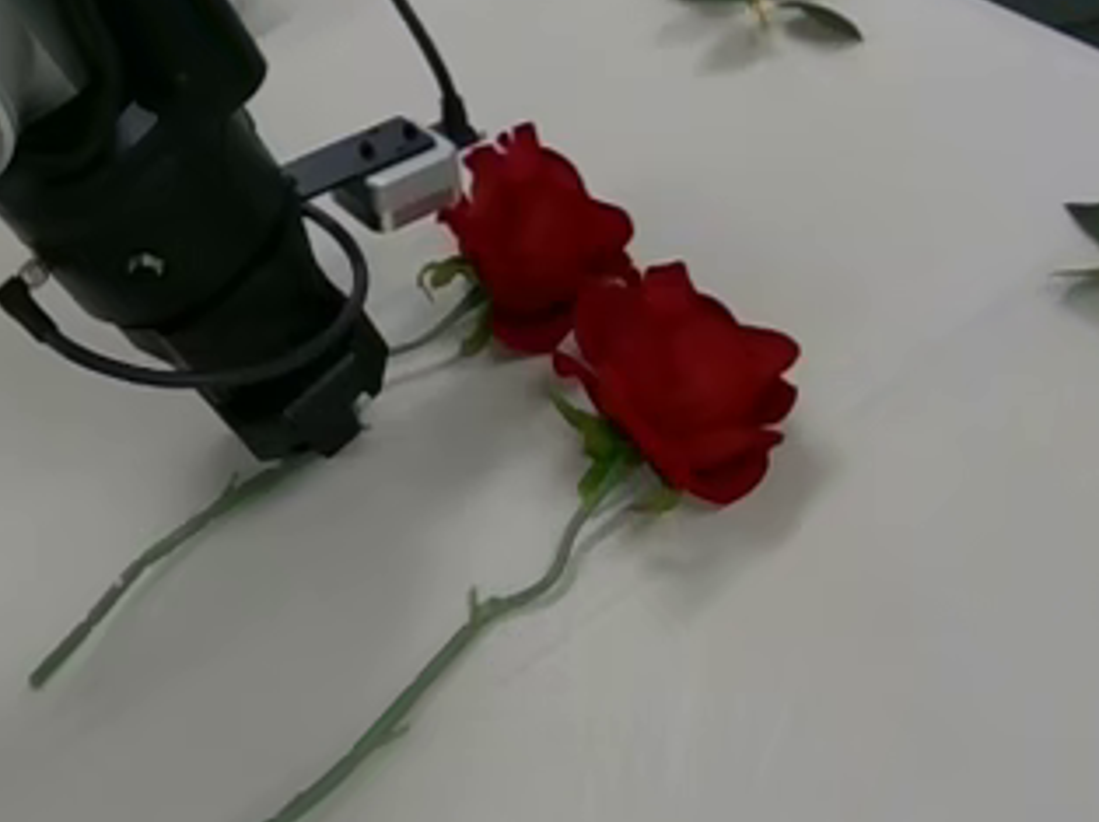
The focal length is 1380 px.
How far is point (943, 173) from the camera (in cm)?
60.0
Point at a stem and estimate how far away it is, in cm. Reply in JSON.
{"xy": [232, 498], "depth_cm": 56.9}
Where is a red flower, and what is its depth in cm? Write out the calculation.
Position in the image: (673, 372)
Edges: (579, 309), (775, 444)
Span in pixels = sqrt((775 - 579)^2 + (444 - 309)^2) = 238 px
Physical span ≈ 8.6 cm
Distance = focal length * physical span / span in pixels = 1380 * 8.6 / 238 = 49.9 cm
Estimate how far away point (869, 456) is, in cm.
50.9
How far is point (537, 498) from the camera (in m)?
0.53
